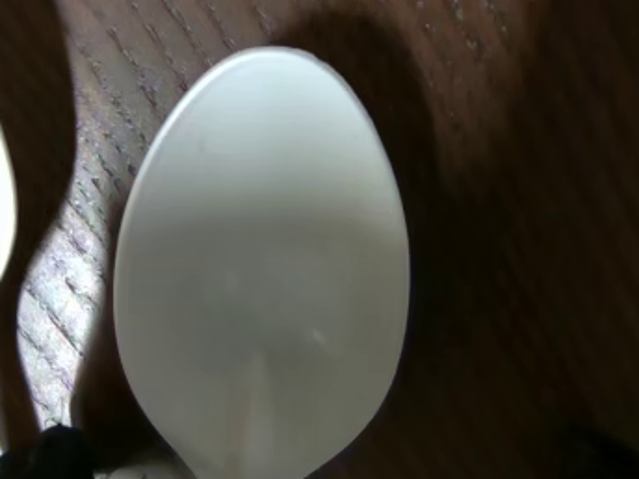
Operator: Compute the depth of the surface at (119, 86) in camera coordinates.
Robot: Roughly 0.080 m from the viewpoint.
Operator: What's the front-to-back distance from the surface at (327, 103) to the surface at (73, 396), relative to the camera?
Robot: Around 0.024 m, I think.
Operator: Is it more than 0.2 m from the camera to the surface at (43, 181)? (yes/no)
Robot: no
